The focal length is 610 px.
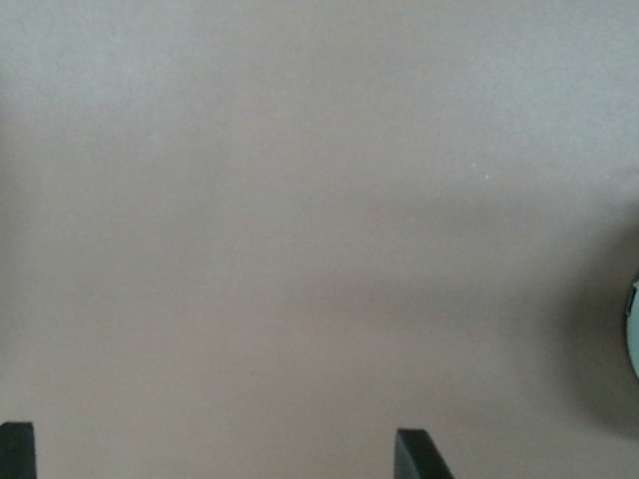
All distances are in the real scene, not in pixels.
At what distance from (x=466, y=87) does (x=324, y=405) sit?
0.352 m

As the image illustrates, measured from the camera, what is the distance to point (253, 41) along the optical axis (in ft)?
1.882

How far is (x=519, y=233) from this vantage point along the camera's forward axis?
634 mm

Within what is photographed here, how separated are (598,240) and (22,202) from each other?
0.578m

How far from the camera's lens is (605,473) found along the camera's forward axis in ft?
2.273

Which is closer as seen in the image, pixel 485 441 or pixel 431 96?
pixel 431 96

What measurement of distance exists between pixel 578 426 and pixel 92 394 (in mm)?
516

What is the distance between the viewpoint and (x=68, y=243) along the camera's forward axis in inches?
23.35

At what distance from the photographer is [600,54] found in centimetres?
60.7

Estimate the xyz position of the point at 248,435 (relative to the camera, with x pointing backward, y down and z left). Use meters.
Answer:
(-0.649, 0.209, 0.077)

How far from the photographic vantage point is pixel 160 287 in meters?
0.610

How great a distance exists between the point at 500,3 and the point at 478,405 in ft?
1.325

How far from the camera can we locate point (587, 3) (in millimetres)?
597

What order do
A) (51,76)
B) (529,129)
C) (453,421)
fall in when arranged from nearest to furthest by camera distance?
(51,76)
(529,129)
(453,421)

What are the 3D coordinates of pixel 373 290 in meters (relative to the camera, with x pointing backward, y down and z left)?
(-0.631, 0.052, -0.053)

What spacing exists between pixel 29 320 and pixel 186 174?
0.226m

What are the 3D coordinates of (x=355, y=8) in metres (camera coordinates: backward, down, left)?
(-0.577, -0.217, -0.033)

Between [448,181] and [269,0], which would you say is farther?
[448,181]

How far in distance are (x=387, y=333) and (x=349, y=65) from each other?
271 millimetres

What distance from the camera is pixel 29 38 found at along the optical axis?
552mm

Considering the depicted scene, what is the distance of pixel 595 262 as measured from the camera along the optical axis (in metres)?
0.647

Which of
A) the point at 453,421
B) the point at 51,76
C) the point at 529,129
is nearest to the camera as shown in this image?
the point at 51,76

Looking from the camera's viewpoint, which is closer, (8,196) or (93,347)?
(8,196)
